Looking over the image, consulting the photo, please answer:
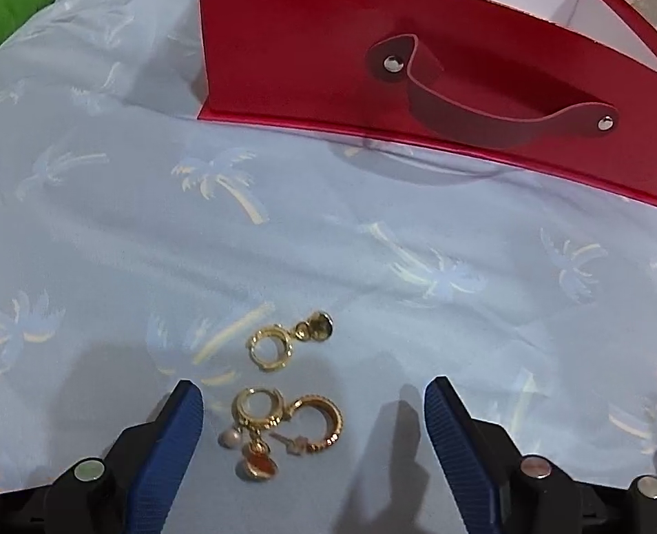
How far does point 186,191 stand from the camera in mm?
180

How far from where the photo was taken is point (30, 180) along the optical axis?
0.173 m

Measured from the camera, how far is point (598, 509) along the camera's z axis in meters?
0.062

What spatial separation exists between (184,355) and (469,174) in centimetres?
16.9

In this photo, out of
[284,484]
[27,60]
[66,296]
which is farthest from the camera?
[27,60]

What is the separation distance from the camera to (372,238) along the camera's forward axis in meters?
0.175

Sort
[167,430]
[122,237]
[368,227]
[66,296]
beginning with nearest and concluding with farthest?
[167,430] → [66,296] → [122,237] → [368,227]

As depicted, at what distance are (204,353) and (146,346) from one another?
2.0 cm

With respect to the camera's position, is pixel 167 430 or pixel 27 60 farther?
pixel 27 60

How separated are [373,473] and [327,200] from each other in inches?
4.58

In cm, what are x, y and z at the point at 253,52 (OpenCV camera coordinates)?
(-3.6, -10.6, 18.9)

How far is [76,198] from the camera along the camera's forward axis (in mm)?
169

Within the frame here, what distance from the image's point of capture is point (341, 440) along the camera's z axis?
0.121 m

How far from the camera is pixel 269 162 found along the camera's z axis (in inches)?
7.81

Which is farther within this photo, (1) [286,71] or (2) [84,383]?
(1) [286,71]

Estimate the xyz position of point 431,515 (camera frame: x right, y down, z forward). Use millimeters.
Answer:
(31, 74, 108)

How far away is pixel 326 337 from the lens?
14.2 centimetres

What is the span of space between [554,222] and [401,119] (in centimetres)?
9.9

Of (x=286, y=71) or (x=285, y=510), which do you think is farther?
(x=286, y=71)

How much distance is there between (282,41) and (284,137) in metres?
0.051

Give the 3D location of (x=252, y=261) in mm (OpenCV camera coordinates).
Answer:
(-29, -2, 160)

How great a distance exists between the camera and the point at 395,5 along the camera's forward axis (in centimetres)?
16.4

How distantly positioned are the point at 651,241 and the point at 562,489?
225 millimetres
